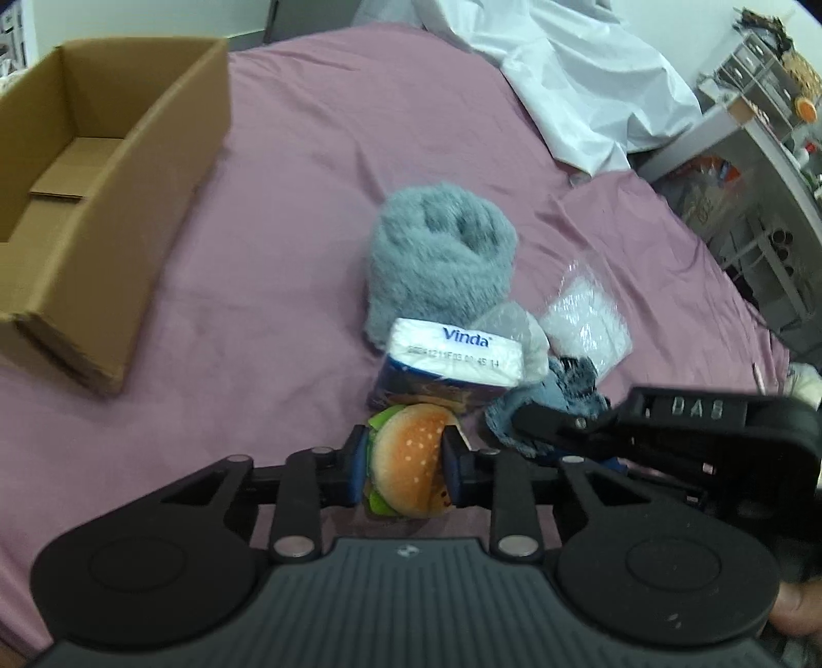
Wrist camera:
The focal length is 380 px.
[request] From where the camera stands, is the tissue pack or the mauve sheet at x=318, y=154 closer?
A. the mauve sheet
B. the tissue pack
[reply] B.
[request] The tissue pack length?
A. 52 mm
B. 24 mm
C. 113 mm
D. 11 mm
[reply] A.
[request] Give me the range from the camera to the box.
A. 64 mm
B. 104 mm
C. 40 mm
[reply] B.
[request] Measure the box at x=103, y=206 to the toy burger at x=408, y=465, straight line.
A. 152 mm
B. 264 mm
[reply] A.
